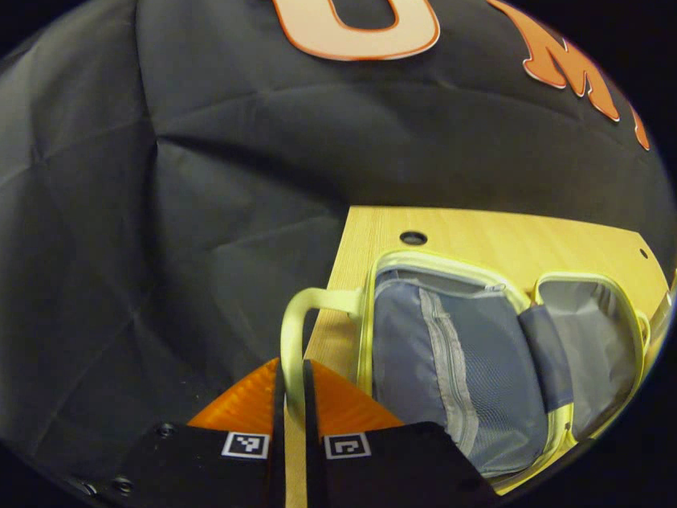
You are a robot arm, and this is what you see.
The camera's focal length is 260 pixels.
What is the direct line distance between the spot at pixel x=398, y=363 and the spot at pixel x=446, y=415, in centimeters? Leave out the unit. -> 8
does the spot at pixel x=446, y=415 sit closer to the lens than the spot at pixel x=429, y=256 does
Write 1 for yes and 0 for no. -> 1
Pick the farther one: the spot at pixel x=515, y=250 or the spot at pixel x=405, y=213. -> spot at pixel x=405, y=213
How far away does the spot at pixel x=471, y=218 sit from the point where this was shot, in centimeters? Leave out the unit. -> 54
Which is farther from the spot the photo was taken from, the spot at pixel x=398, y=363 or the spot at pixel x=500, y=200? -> spot at pixel x=500, y=200
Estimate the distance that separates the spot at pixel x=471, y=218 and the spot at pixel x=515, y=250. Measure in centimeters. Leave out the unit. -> 14
